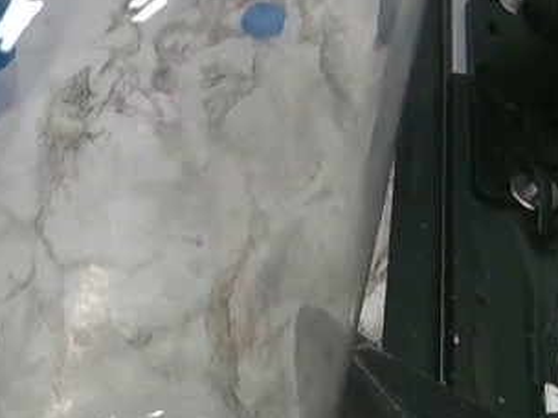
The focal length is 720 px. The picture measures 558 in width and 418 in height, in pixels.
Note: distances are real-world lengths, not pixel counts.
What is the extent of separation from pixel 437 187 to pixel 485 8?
0.178 m

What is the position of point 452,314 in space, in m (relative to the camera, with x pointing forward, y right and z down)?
(0.408, 0.093, 0.058)

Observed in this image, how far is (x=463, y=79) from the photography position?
52.0cm

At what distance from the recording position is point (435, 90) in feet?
1.688

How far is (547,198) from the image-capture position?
1.512 feet

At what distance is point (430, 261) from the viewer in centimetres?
42.8

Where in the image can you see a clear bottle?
(78, 186)

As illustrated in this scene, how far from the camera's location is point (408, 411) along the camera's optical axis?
91mm

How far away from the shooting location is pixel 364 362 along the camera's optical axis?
10.9cm

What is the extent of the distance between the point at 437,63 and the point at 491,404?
252 mm

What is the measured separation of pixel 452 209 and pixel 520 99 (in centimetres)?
9.7

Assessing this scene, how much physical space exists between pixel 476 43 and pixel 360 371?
0.470m

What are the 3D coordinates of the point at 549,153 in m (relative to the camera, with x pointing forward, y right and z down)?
(0.482, 0.168, -0.035)

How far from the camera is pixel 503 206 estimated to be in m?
0.459

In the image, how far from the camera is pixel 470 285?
421 millimetres
